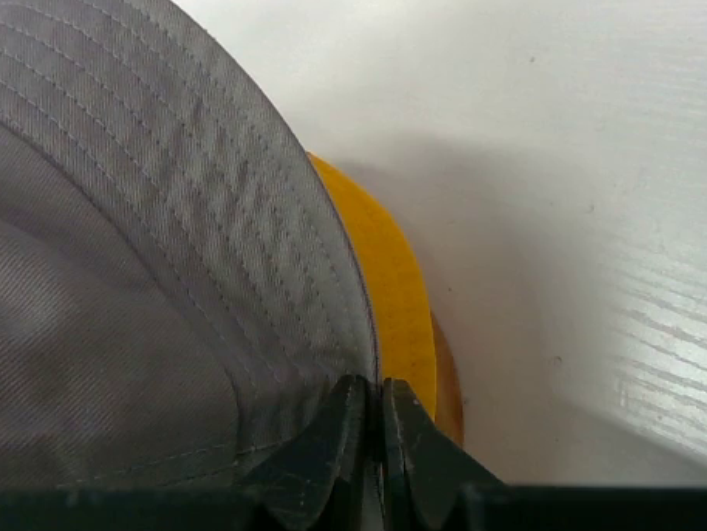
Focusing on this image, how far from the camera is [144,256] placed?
0.458 feet

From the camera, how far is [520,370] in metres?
0.212

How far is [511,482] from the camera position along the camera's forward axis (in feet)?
0.674

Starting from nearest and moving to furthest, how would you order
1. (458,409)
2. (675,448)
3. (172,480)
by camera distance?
(172,480) → (675,448) → (458,409)

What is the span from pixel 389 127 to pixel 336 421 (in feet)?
0.648

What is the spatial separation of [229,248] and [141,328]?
28 millimetres

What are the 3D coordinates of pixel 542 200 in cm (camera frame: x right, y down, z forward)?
(6.9, -2.4, 22.1)

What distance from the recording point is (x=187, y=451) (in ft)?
0.409

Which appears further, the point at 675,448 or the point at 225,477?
the point at 675,448

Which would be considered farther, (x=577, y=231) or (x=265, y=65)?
(x=265, y=65)

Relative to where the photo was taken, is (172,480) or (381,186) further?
(381,186)

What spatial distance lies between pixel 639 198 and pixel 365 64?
15.6cm

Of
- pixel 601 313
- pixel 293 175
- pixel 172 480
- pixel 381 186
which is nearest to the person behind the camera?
pixel 172 480

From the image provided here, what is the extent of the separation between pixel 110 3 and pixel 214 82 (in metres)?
0.035

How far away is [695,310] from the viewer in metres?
0.178

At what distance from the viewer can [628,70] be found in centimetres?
20.9

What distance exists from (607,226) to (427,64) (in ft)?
0.382

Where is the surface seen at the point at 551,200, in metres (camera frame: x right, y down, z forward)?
(0.071, -0.023, 0.218)

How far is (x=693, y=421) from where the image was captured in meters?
0.171

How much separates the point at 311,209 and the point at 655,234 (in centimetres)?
11.6

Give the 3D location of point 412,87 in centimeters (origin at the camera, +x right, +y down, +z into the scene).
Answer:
(2.6, -7.9, 27.7)

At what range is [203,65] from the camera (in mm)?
153

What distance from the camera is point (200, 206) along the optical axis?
14.5 centimetres
